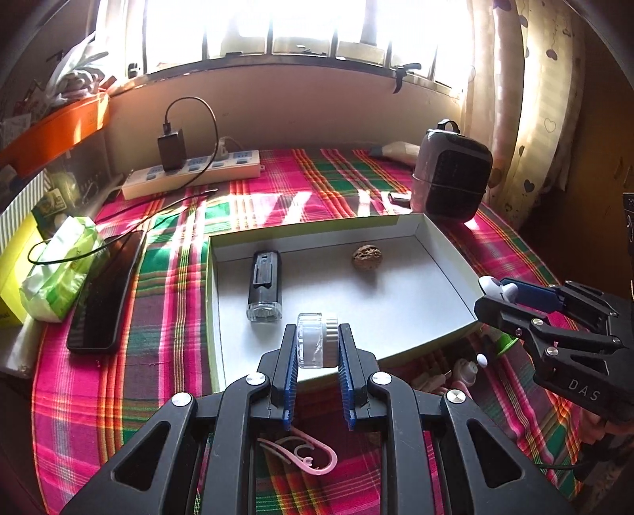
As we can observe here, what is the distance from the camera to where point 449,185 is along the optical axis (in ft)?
0.91

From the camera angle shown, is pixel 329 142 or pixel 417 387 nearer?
pixel 417 387

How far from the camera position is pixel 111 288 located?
0.18 m

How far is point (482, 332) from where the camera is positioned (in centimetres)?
19.7

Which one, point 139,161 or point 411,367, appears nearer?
point 411,367

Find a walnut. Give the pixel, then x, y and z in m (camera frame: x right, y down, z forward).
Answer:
[366, 258], at (0.046, -0.010, 0.225)

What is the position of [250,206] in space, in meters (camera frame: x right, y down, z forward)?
(-0.088, -0.083, 0.307)

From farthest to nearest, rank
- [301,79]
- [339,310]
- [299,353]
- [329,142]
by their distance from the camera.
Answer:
[329,142]
[301,79]
[339,310]
[299,353]

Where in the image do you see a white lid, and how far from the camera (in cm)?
[331, 340], 9.9 cm

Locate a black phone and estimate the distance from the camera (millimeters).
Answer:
(106, 288), 183 millimeters

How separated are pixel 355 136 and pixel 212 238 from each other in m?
0.47

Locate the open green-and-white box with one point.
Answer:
[443, 253]

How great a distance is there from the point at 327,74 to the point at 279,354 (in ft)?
1.82

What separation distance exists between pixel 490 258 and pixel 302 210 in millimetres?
276

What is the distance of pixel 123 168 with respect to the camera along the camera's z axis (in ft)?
1.31

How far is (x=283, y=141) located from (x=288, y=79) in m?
0.15

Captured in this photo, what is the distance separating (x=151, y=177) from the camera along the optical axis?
0.32 meters

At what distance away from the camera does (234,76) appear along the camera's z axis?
365 millimetres

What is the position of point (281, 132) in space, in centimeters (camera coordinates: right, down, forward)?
(-7.8, -30.2, 47.8)

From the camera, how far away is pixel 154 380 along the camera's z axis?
145 mm

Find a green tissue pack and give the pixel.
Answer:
[59,273]

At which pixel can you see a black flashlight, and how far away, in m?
(264, 285), 0.191 m

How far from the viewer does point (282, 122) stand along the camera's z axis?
1.518ft
